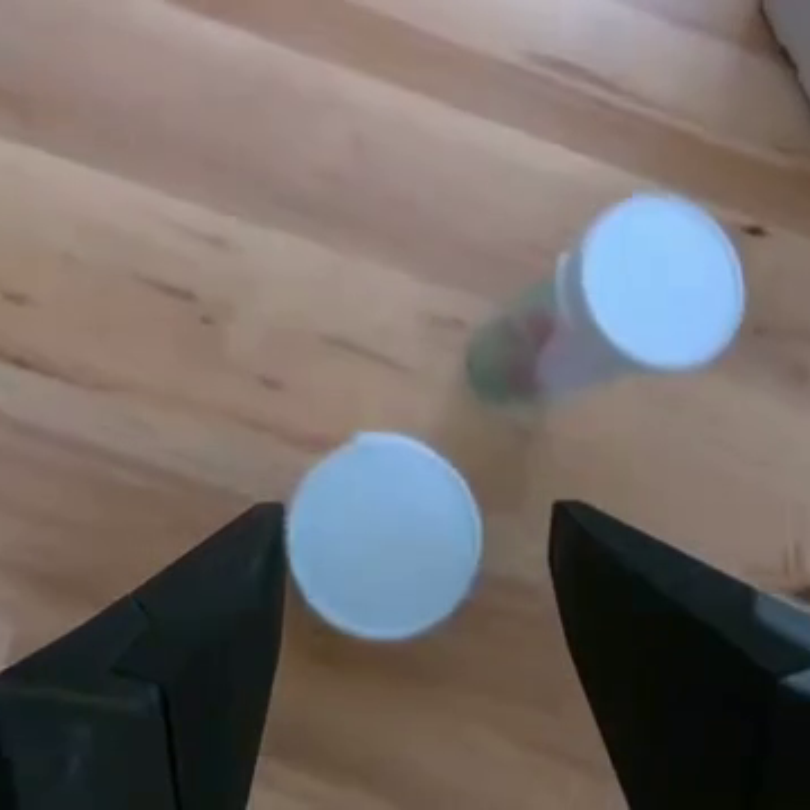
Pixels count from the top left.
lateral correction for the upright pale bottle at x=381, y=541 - 8 millimetres to the left
